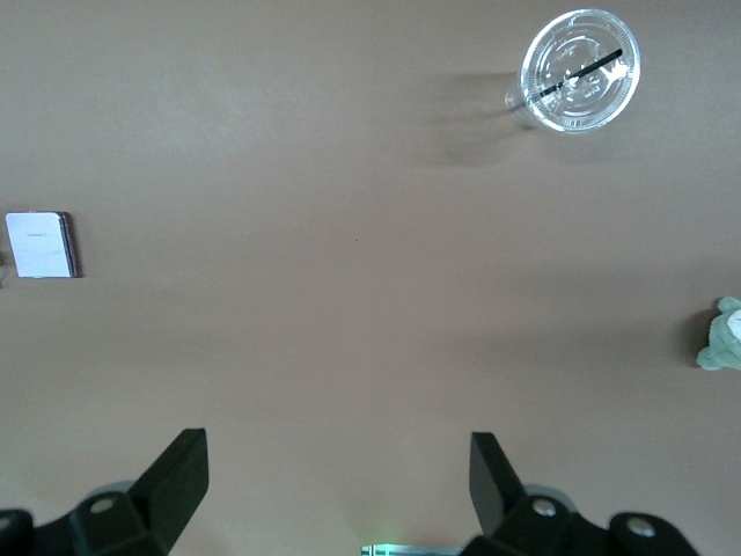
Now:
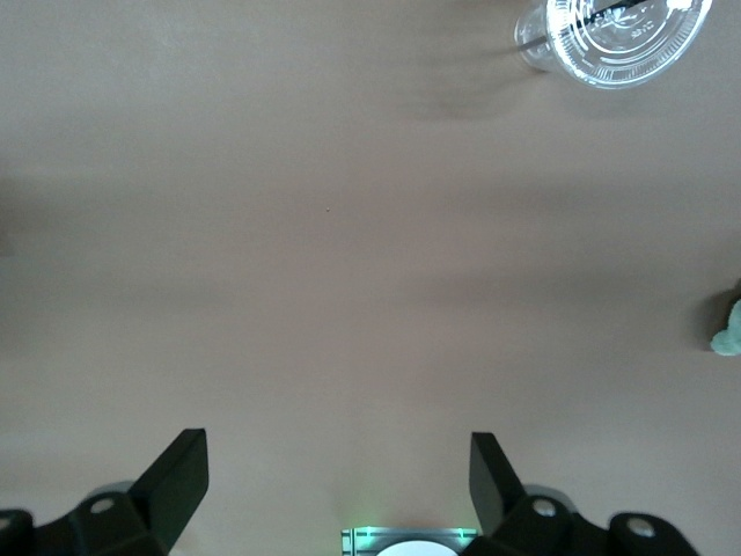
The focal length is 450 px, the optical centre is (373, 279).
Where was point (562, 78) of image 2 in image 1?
[544, 132]
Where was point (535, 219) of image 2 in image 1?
[530, 247]
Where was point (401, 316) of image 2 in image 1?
[417, 332]
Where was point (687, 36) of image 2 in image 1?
[626, 93]
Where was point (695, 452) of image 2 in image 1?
[697, 470]
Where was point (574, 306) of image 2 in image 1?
[570, 324]
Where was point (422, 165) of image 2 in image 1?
[434, 202]
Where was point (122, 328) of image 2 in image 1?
[177, 341]
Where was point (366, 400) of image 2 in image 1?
[386, 411]
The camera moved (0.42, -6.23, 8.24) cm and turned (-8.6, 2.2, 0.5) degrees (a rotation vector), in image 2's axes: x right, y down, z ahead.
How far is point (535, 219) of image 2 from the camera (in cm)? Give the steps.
Same point in image 1: (530, 247)
Lens distortion: small
Without the rotation = (530, 247) rotated by (8.6, -2.2, -0.5) degrees = (514, 177)
Shift in y = 177 - 219 = -42 px
Pixels from centre = 177 - 279 = -102 px
Depth = (focal length * move down - pixels from centre * move ahead) / shift = (450 * (-6.23) - (-102) * 8.24) / (-42) = (-2803.5 - (-840.48)) / (-42) = -1963.02 / (-42) = 46.7 cm
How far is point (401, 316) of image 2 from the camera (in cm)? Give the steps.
Same point in image 1: (417, 332)
Lens distortion: small
Without the rotation = (417, 332) rotated by (8.6, -2.2, -0.5) degrees = (400, 264)
Shift in y = 264 - 316 = -52 px
Pixels from centre = 264 - 279 = -15 px
Depth = (focal length * move down - pixels from centre * move ahead) / shift = (450 * (-6.23) - (-15) * 8.24) / (-52) = (-2803.5 - (-123.6)) / (-52) = -2679.9 / (-52) = 51.5 cm
